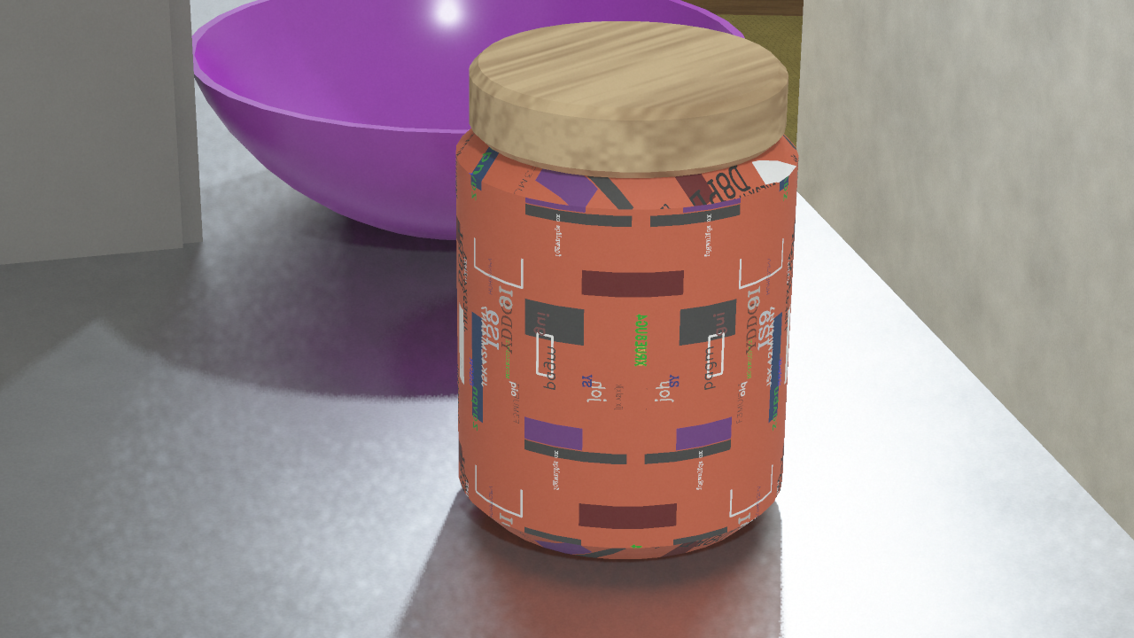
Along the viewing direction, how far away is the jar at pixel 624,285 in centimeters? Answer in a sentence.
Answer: From the viewpoint of this photo, the jar at pixel 624,285 is 49 cm away.
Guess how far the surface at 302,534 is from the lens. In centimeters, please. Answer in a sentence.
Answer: The camera is separated from the surface at 302,534 by 53 cm.
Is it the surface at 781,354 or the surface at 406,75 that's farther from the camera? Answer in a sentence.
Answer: Ranking the surface at 781,354 and the surface at 406,75 by depth, the farther comes out as the surface at 406,75.
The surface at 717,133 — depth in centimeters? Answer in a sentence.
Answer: The camera sees the surface at 717,133 at a depth of 48 cm.
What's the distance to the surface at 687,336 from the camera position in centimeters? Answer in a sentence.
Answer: Relative to the camera, the surface at 687,336 sits at a depth of 50 cm.
